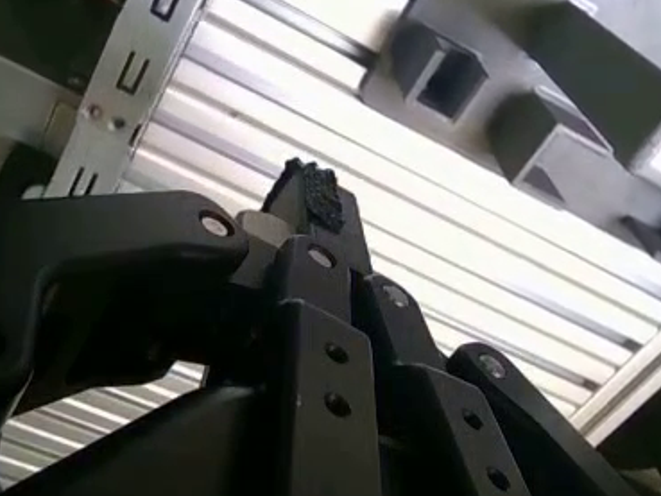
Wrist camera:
between point (291, 487) and point (522, 90) which is further from camera
(A) point (522, 90)
(B) point (291, 487)
Answer: A
Depth order question: does point (475, 158) come after point (561, 432) going away from the camera?
(A) Yes
(B) No
Answer: A
Let me know the depth of point (249, 76).
(A) 17.3 centimetres
(B) 35.8 centimetres
Answer: B
Point (269, 59) closer than 20 centimetres to the lens?
(A) No
(B) Yes
Answer: A
Estimate depth: point (359, 335).
(A) 14.5 centimetres
(B) 31.3 centimetres
(C) 21.3 centimetres
(D) 9.9 centimetres
Answer: D
Between point (475, 158) and point (291, 487), how far is it?
(A) 21.1 centimetres
(B) 33.8 centimetres
Answer: B
